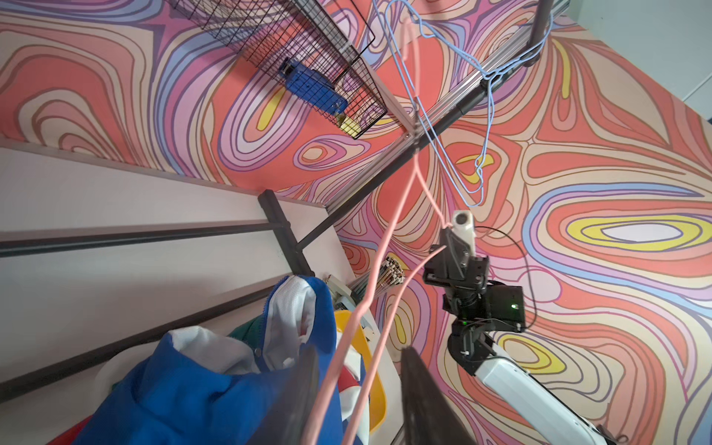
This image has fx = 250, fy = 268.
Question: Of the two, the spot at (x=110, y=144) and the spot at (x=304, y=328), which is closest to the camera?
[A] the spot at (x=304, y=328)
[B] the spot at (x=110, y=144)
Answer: A

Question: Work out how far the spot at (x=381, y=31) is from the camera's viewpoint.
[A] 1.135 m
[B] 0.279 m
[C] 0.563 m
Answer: C

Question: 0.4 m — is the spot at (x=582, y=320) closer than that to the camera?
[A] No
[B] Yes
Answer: A

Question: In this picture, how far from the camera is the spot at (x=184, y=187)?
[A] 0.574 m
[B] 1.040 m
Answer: A

